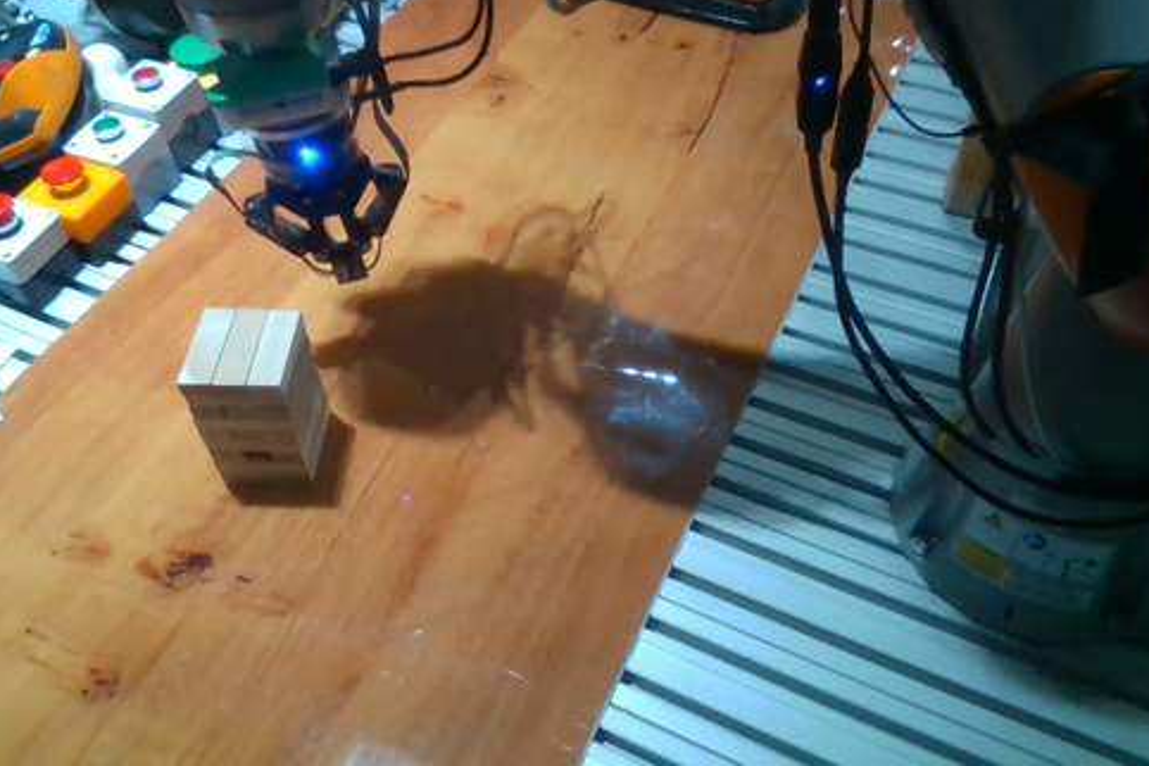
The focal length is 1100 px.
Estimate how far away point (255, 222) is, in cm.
87.6
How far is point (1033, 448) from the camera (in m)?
0.676
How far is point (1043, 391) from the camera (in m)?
0.672
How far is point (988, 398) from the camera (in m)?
0.700
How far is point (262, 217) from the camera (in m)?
0.877
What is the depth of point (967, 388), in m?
0.722
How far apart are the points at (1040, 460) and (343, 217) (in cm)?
54.6
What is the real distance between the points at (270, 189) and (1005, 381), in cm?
55.7
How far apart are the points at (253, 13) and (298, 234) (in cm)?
23.7
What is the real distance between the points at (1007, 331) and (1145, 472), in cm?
11.5
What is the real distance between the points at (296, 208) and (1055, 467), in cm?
58.5
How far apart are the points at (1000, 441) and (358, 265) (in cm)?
52.7
